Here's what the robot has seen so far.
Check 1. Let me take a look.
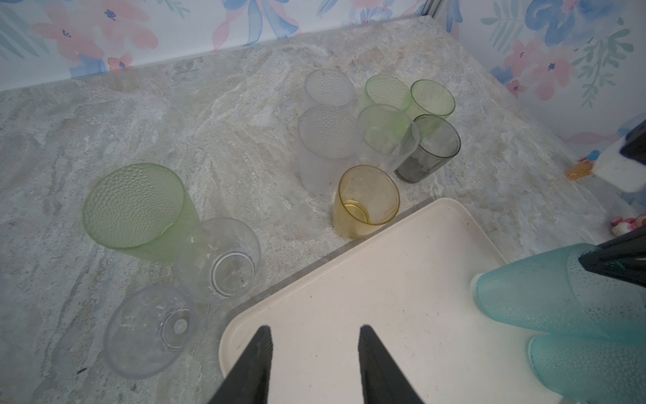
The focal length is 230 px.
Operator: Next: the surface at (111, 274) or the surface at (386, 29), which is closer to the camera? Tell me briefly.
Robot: The surface at (111, 274) is closest.
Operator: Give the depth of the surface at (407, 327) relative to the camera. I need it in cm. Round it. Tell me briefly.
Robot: 28 centimeters from the camera.
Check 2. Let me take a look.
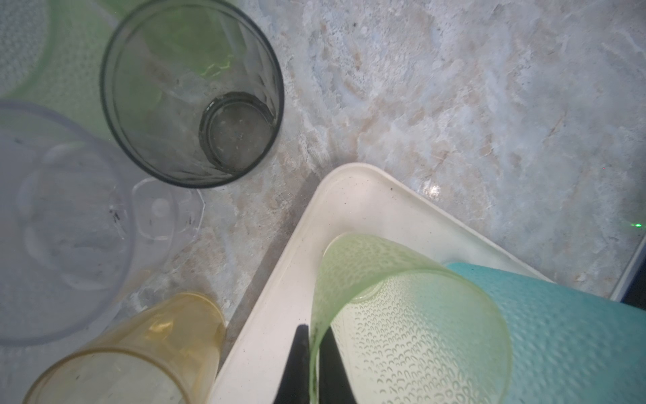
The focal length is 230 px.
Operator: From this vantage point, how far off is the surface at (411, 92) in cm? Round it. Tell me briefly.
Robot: Maybe 18 centimeters.
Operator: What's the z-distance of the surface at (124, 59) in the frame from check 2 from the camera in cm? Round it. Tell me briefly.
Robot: About 9 centimeters.
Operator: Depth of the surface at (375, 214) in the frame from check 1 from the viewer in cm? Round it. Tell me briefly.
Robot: Roughly 32 centimeters from the viewpoint.
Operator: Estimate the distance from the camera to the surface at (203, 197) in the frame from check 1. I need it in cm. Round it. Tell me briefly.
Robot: Roughly 31 centimeters.
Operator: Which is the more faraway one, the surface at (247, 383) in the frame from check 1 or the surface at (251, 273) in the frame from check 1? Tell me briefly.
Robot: Probably the surface at (251, 273) in the frame from check 1.
